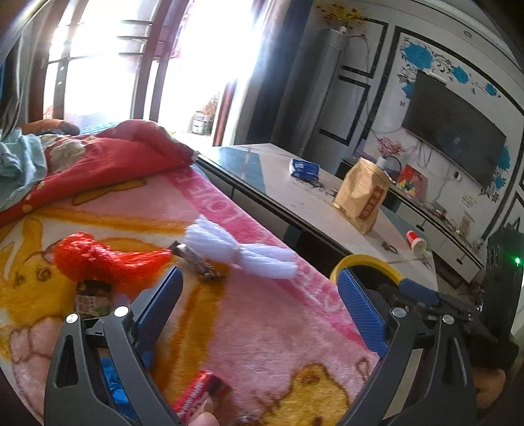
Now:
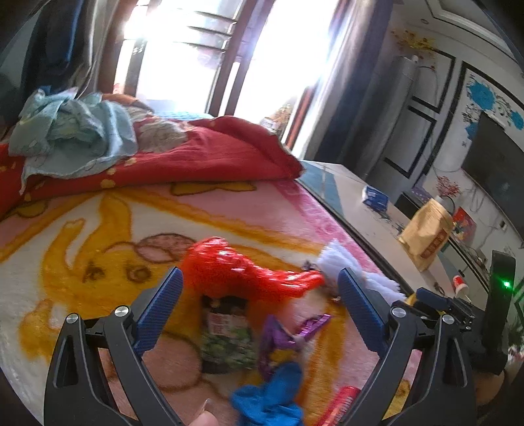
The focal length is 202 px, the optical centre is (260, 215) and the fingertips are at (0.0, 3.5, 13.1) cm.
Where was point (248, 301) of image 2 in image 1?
[111, 284]
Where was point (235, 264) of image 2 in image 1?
[84, 251]
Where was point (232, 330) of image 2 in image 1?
[95, 309]
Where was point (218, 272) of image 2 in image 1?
[71, 259]
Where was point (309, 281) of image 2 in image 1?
[151, 258]
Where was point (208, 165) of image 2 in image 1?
[98, 172]
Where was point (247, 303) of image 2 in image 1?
[112, 286]
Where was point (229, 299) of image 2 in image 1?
[90, 283]
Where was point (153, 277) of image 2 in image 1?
[52, 275]
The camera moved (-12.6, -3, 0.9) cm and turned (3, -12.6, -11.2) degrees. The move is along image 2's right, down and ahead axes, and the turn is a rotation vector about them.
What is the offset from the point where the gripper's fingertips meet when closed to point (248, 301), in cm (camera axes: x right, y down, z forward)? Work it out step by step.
Same point in image 1: (111, 284)
Lens distortion: too large to triangulate
Depth by eye ≈ 19.1 cm
Right of the camera ≈ -1.3 cm
Down from the camera ≈ 8.7 cm
From the fingertips = (right, down, depth) - fingertips = (-1.3, 8.7, 19.1) - (0.0, 3.5, 13.1) = (-1.3, 5.2, 6.0) cm
Between the fingers? no
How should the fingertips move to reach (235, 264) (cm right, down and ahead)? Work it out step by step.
Same point in image 1: (84, 251)
Lens distortion: too large to triangulate
Depth by eye ≈ 16.8 cm
Right of the camera = (x - centre x) * depth / focal length = (235 - 260) * 16.8 / 202 = -2.1 cm
Down from the camera = (y - centre y) * depth / focal length = (264 - 215) * 16.8 / 202 = 4.1 cm
From the fingertips = (right, down, depth) - fingertips = (-2.1, 4.1, 16.8) - (0.0, 3.5, 13.1) = (-2.1, 0.6, 3.7) cm
Between the fingers? no
